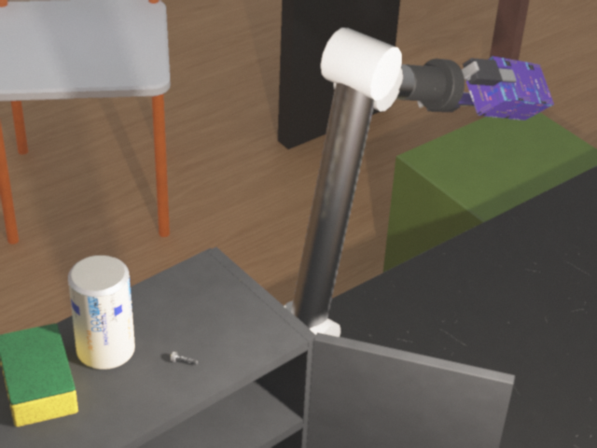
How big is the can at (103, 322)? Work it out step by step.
Physical size: about 13.2 cm
Edges: (96, 255), (108, 368)
Size in pixels = sqrt((108 - 96)^2 + (368 - 255)^2) = 114 px
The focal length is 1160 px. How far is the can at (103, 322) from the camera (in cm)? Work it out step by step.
Distance from the camera = focal length * physical size / size in pixels = 1160 * 13.2 / 114 = 134.3 cm
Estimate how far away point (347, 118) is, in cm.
144.5
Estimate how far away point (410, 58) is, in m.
3.678
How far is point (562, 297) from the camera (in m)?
1.888
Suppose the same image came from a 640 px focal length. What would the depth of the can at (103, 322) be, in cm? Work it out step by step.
Distance from the camera = focal length * physical size / size in pixels = 640 * 13.2 / 114 = 74.1 cm
